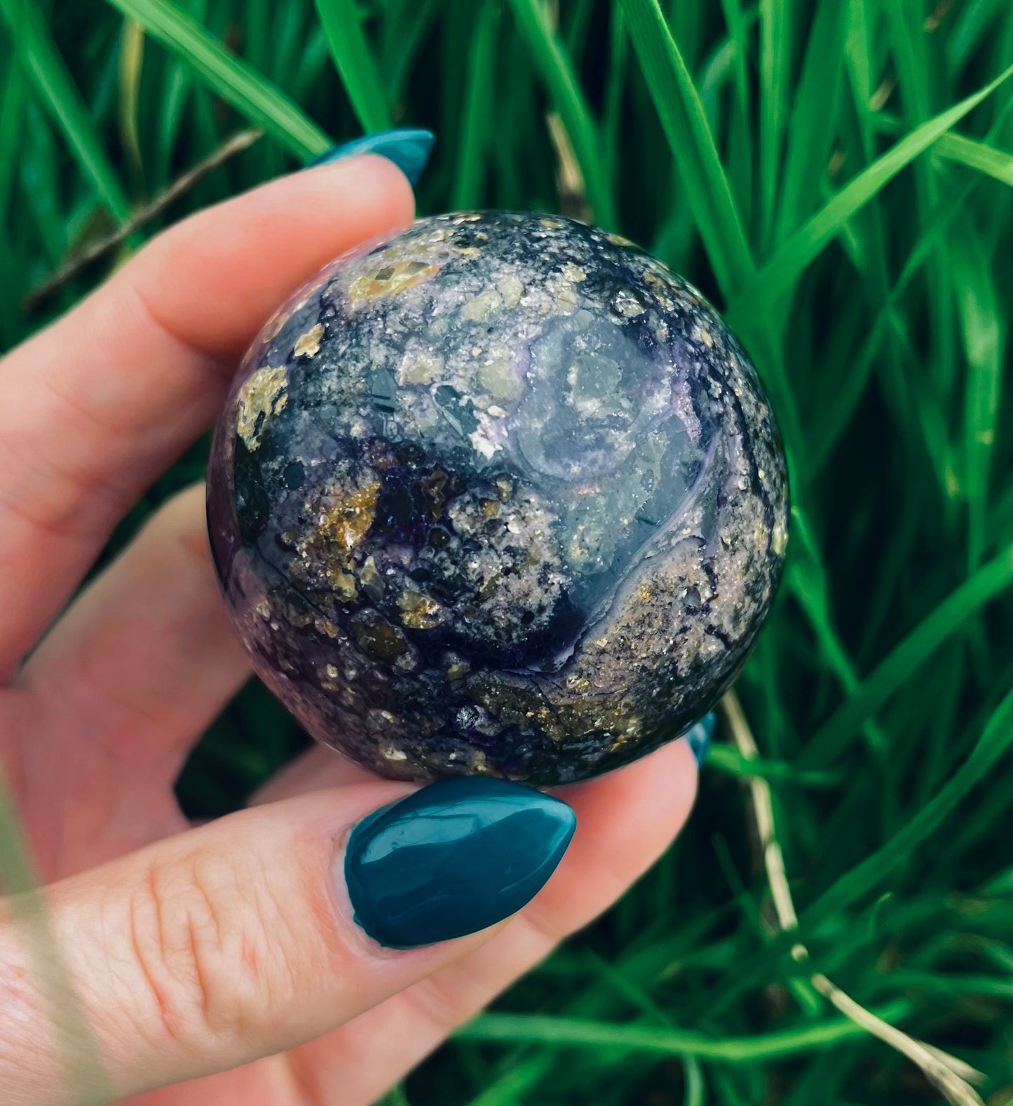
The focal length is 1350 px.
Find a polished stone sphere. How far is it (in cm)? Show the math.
Pixel: (495, 503)
Edges: (208, 481), (783, 521)
Size in pixels = √((783 − 208)² + (521 − 481)²) = 576 px
Real size ≈ 6.0 cm
Depth = focal length × real size ÷ size in pixels = 1350 × 6.0 ÷ 576 = 14.1 cm
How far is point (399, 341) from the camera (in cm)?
14.0
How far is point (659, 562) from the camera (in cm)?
14.0
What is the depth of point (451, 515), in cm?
13.5
